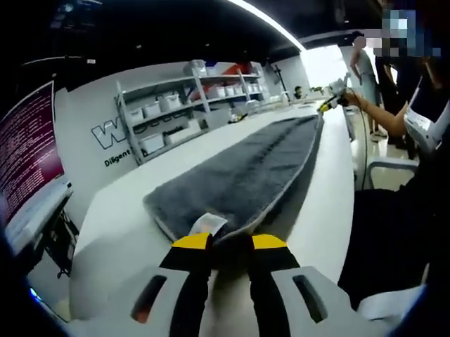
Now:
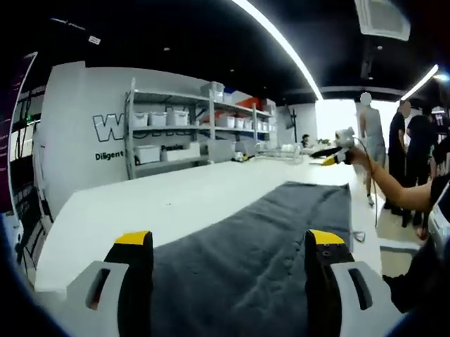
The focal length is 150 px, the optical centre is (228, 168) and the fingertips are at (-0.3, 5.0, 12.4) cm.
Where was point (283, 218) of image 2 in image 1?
[264, 140]
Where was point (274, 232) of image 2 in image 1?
[256, 148]
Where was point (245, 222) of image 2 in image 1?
[236, 149]
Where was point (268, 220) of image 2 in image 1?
[253, 143]
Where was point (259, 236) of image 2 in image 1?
[244, 153]
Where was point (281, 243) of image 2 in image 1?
[261, 152]
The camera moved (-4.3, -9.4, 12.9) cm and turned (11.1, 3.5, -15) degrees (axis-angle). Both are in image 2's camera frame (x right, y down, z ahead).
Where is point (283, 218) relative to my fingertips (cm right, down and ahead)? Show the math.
Same point in image 1: (264, 140)
Lens distortion: too large to triangulate
Depth by eye ≈ 33.7 cm
Right of the camera ≈ 13.8 cm
Down from the camera ≈ 12.5 cm
Offset = (right, down, depth) − fingertips = (13.8, 12.5, 33.7) − (-0.3, 5.0, 12.4) = (14.1, 7.5, 21.3) cm
Would the fingertips close on that exact spot? no
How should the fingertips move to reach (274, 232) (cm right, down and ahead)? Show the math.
Same point in image 1: (256, 148)
Lens distortion: too large to triangulate
Depth by eye ≈ 28.8 cm
Right of the camera ≈ 9.9 cm
Down from the camera ≈ 13.7 cm
Offset = (right, down, depth) − fingertips = (9.9, 13.7, 28.8) − (-0.3, 5.0, 12.4) = (10.2, 8.7, 16.4) cm
Would the fingertips close on that exact spot? no
